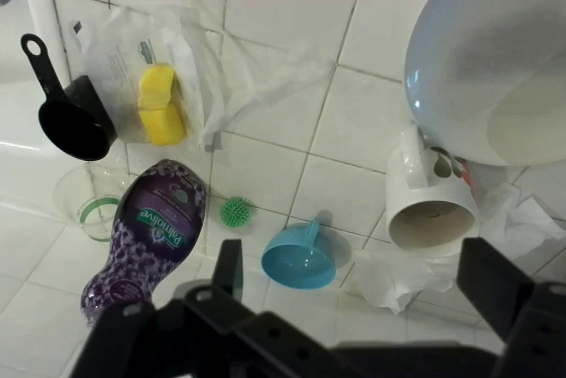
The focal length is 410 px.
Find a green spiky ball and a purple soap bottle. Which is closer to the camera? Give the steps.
Green spiky ball: pixel (235, 212), depth: about 51.8 cm
Purple soap bottle: pixel (156, 221), depth: about 45.1 cm
Comparison: 45.1 < 51.8
Closer to the camera: purple soap bottle
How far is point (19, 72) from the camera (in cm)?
47.5
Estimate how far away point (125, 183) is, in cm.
55.7
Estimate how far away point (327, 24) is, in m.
0.359
